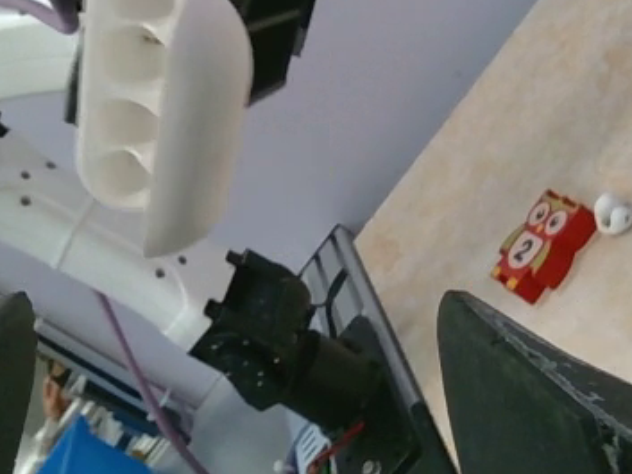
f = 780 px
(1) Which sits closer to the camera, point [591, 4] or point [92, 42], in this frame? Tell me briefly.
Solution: Point [92, 42], by the look of it.
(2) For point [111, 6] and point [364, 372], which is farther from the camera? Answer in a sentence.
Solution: Point [364, 372] is the farther one.
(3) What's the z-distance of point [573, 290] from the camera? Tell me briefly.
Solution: 0.479 m, roughly.
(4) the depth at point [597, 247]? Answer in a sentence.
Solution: Point [597, 247] sits about 0.484 m away.
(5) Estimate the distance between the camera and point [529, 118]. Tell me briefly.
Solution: Maybe 0.648 m.
